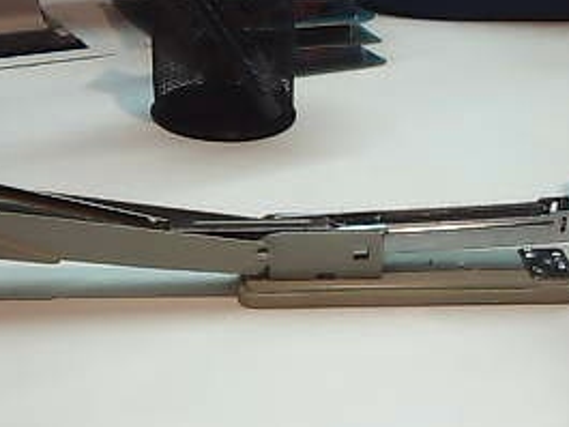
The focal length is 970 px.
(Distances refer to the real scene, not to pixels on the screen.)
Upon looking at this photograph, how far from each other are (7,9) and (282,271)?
40.4 cm

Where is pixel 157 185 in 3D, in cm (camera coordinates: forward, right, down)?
(50.3, -6.3, -1.3)

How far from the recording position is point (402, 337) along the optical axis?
38.6 centimetres

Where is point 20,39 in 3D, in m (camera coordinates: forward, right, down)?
(0.692, -0.175, -0.114)

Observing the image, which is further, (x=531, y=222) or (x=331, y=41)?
(x=331, y=41)

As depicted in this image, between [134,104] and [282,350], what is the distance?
10.42 inches

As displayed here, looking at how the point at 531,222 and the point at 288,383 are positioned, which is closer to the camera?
the point at 288,383

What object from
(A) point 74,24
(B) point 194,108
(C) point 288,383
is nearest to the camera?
(C) point 288,383

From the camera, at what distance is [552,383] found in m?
0.361

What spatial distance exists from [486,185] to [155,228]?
0.197 meters

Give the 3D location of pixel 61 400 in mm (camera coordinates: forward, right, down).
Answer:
(347, -78, 66)

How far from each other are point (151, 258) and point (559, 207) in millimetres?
171

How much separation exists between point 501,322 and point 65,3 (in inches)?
19.28

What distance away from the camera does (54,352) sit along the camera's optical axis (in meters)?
0.373

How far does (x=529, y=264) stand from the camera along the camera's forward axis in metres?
0.419

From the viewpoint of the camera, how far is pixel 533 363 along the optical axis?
1.220ft

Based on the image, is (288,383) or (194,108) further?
(194,108)

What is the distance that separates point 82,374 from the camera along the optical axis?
36.2 centimetres

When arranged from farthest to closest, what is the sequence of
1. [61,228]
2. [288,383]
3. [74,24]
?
[74,24] → [61,228] → [288,383]

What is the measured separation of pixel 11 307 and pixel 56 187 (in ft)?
0.360

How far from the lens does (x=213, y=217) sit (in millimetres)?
407

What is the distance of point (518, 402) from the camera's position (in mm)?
349

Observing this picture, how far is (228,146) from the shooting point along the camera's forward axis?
0.548 metres
